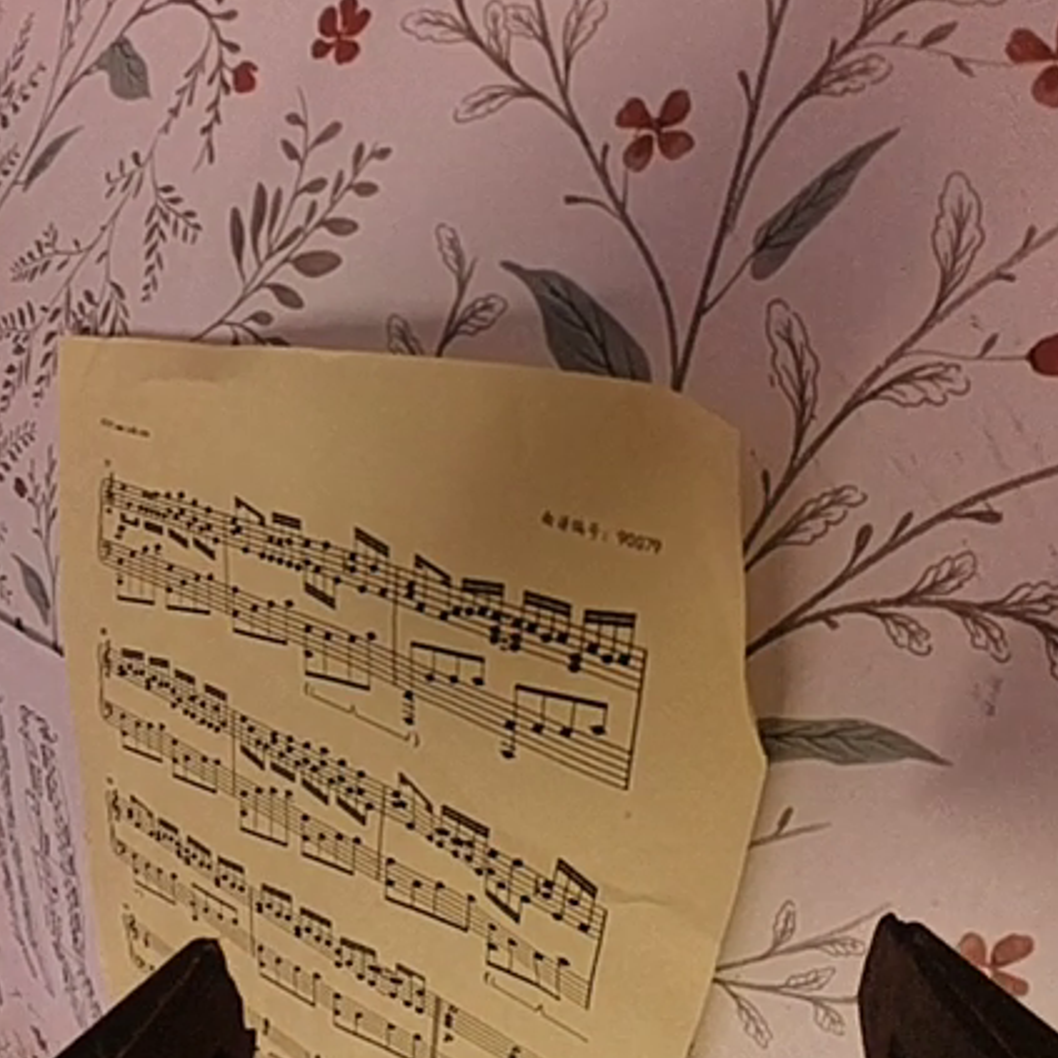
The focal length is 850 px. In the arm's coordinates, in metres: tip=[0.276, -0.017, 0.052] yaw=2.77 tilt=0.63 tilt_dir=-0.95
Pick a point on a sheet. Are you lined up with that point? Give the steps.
Sheet: pixel (403, 619)
Where the gripper would land, going straight down: (693, 847)
Error right in the picture ~ -0.057 m
Error up in the picture ~ 0.033 m
Picture right, in the arm's axes = (cos(yaw), sin(yaw)) = (cos(2.77), sin(2.77)) = (-0.932, 0.363)
Picture up, in the arm's axes = (-sin(yaw), cos(yaw)) = (-0.363, -0.932)
Move = error right * picture right + error up * picture up = -0.057 * (-0.932, 0.363) + 0.033 * (-0.363, -0.932) = (0.041, -0.051) m
Goal = tip + move = (0.276, -0.017) + (0.041, -0.051) = (0.317, -0.068) m
Distance to move = sqrt(0.041**2 + (-0.051)**2) = 0.065 m
Lined up (within 0.02 m)? 0.065 >= 0.02, so no
